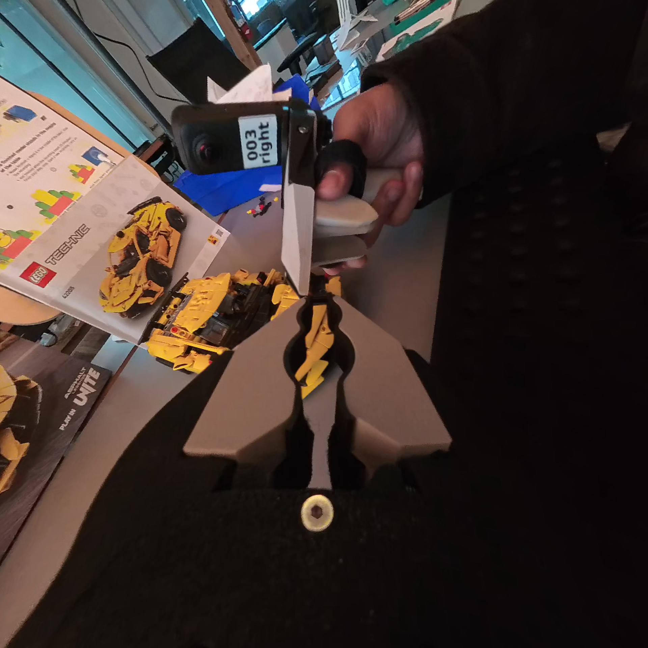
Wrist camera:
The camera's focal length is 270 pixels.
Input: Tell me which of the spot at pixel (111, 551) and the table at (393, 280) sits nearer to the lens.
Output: The spot at pixel (111, 551)
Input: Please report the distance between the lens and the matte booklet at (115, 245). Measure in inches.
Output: Approximately 16.3 in
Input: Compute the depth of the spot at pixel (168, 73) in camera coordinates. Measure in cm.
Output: Approximately 108.0 cm
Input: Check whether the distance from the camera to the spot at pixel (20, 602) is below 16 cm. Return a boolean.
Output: False
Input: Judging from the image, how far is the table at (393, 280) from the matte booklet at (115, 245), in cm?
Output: Approximately 42.1 cm
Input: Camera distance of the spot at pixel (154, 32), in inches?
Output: Approximately 149.5 in
